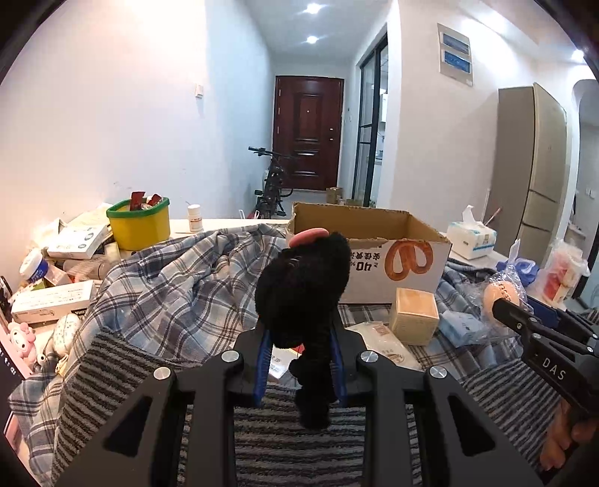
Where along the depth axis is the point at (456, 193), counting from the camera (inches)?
That's 56.5 in.
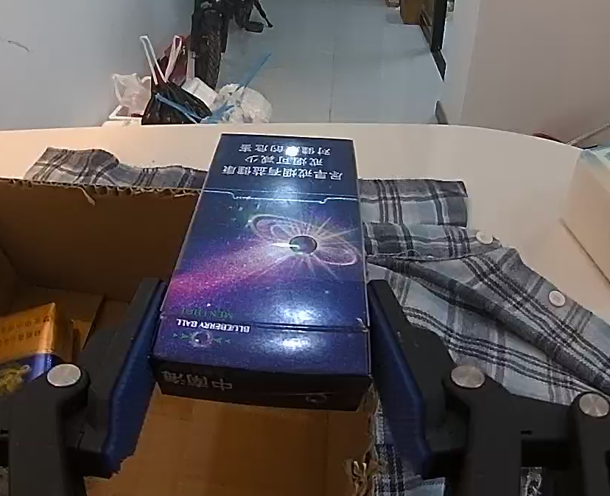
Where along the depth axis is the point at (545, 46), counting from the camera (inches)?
That's 46.7 in.
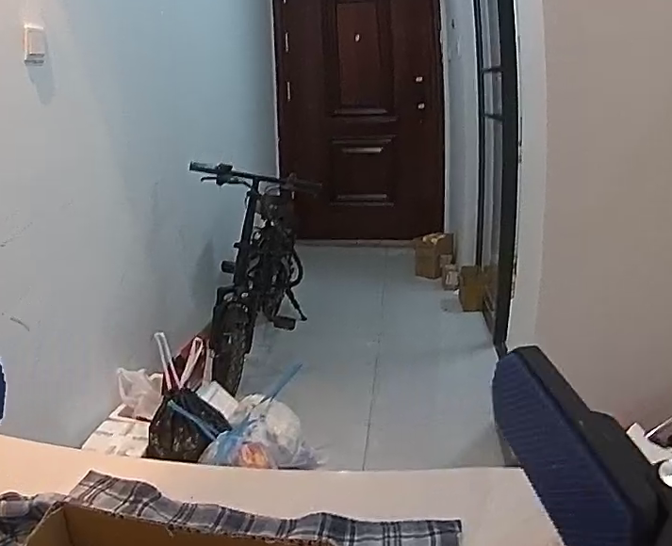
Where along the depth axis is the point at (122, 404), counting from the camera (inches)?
That's 68.6 in.
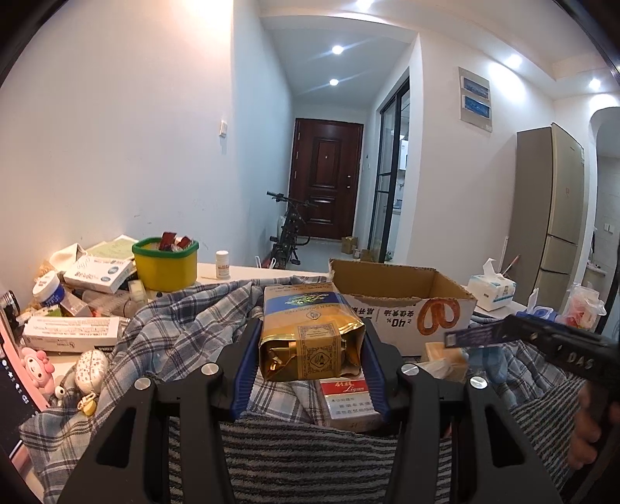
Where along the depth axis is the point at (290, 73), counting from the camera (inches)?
That's 92.7 in.
